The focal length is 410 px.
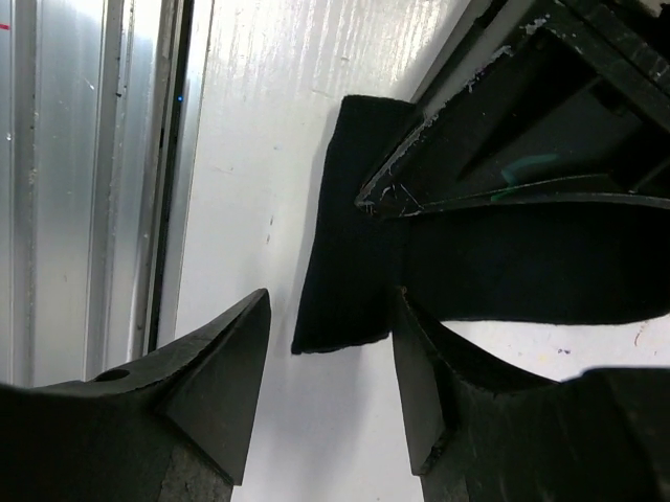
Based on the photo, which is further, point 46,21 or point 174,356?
point 46,21

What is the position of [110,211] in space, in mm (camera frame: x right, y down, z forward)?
(-92, -15, 161)

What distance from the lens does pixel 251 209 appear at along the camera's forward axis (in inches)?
6.58

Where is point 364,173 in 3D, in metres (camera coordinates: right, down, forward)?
(0.008, -0.030, 0.161)

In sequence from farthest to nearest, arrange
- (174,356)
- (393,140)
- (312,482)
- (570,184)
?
(312,482)
(393,140)
(570,184)
(174,356)

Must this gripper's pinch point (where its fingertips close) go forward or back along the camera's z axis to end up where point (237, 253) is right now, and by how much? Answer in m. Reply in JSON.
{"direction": "forward", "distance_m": 0.022}

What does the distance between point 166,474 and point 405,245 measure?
0.123 meters

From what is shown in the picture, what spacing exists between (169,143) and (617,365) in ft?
0.749

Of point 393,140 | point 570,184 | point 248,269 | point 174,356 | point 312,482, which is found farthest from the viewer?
point 312,482

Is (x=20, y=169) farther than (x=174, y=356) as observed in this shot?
Yes

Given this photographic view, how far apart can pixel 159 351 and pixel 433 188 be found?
0.314ft

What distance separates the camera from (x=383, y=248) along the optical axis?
0.169m

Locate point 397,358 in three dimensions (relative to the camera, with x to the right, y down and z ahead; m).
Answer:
(0.018, 0.036, 0.137)

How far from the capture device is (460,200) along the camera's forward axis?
0.140m

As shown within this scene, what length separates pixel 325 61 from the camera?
154 mm

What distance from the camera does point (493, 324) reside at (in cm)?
19.0

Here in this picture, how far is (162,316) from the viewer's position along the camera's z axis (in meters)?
0.177

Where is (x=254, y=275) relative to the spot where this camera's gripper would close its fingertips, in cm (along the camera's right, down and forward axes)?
(-3.2, -0.7, 2.5)

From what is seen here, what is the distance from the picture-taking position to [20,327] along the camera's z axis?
17.0cm

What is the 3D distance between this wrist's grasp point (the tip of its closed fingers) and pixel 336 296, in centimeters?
2.4

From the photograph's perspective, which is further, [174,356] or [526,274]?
[526,274]

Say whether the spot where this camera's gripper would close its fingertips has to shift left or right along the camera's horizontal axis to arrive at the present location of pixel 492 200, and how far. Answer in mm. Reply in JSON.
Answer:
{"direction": "right", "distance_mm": 55}

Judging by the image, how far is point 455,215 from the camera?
0.169 metres

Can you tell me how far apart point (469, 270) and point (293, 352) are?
0.086 metres

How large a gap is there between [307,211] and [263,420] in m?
0.103

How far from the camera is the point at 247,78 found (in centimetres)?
15.4

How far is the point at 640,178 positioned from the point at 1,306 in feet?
0.778
